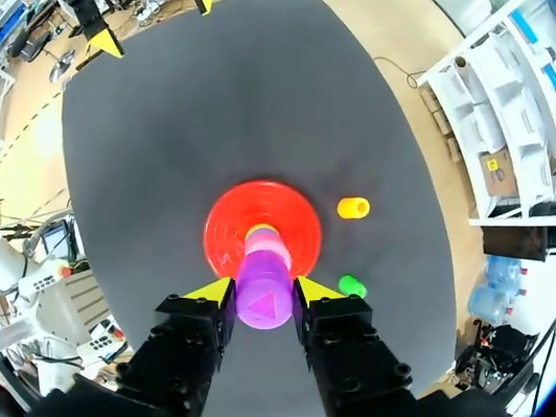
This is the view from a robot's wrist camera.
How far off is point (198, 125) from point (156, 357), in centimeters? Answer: About 33.7 cm.
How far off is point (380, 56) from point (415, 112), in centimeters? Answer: About 46.8 cm.
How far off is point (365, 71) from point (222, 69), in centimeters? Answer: About 27.9 cm.
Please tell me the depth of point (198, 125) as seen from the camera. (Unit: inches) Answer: About 12.7 in.
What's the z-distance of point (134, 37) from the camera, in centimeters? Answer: About 30.4 cm.
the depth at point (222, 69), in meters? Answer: About 0.326 m.
